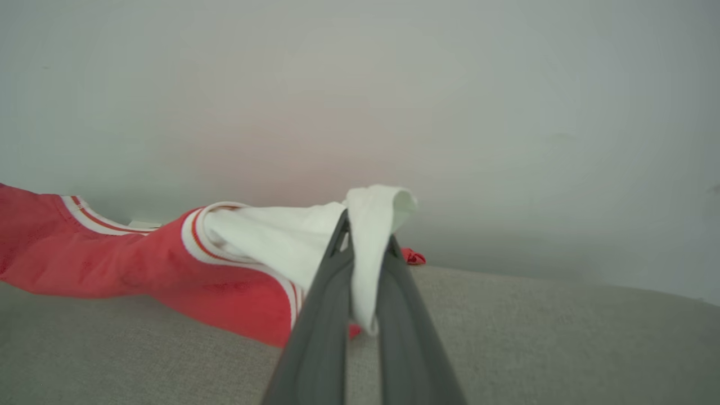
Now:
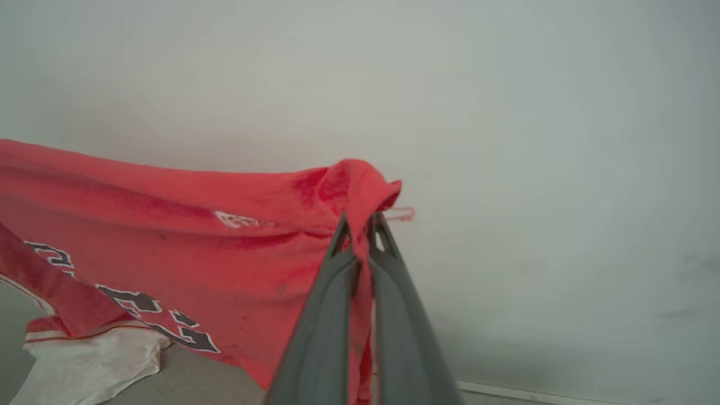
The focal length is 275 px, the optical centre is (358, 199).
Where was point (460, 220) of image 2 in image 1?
[471, 80]
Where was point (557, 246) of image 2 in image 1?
[576, 104]
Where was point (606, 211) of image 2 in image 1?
[630, 53]
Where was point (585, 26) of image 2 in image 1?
out of view
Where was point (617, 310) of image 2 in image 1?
[640, 183]
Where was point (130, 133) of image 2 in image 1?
[124, 17]
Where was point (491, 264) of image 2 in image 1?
[505, 135]
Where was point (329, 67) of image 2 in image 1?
out of view
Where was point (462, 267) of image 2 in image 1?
[474, 142]
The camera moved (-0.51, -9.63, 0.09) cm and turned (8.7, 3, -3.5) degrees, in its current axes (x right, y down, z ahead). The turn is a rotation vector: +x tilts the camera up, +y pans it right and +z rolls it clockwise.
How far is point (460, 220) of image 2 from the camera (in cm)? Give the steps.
Same point in image 1: (471, 80)
Lens distortion: small
Corrected for the turn = (471, 80) rotated by (-8.7, -3, 3.5) degrees = (455, 135)
Parallax in y = 135 − 220 = -85 px
Pixels from centre = 135 − 199 = -64 px
Depth = (focal length × move down − pixels from centre × move ahead) ÷ parallax = (275 × (-9.63) − (-64) × 0.09) ÷ (-85) = (-2648.25 − (-5.76)) ÷ (-85) = -2642.49 ÷ (-85) = 31.1 cm
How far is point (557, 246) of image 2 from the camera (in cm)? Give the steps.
Same point in image 1: (576, 104)
Lens distortion: small
Corrected for the turn = (576, 104) rotated by (-8.7, -3, 3.5) degrees = (550, 163)
Parallax in y = 163 − 246 = -83 px
Pixels from centre = 163 − 199 = -36 px
Depth = (focal length × move down − pixels from centre × move ahead) ÷ parallax = (275 × (-9.63) − (-36) × 0.09) ÷ (-83) = (-2648.25 − (-3.24)) ÷ (-83) = -2645.01 ÷ (-83) = 31.9 cm
